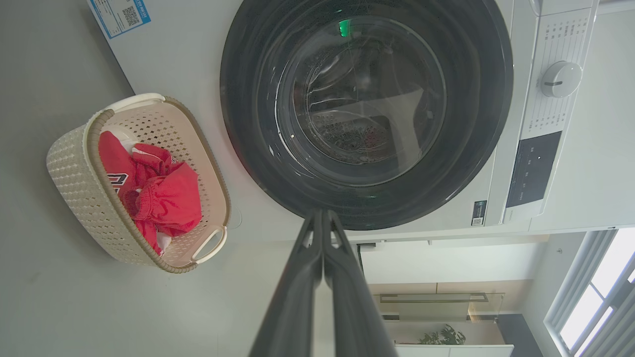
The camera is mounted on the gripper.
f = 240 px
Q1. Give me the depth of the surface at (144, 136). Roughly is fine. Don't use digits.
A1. Forty-three centimetres.

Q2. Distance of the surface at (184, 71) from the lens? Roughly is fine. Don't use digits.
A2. Forty-four centimetres.

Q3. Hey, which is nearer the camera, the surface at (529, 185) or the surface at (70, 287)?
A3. The surface at (70, 287).

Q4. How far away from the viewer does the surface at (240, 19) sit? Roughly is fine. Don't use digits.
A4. Thirty-seven centimetres.

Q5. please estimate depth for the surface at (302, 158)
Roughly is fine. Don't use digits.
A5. Fifty-one centimetres.

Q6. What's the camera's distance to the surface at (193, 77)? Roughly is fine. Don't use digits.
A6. Forty-four centimetres.

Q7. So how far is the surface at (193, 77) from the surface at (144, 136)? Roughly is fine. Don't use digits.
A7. Fourteen centimetres.

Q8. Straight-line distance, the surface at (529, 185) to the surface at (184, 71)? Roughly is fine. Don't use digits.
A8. Sixty-nine centimetres.

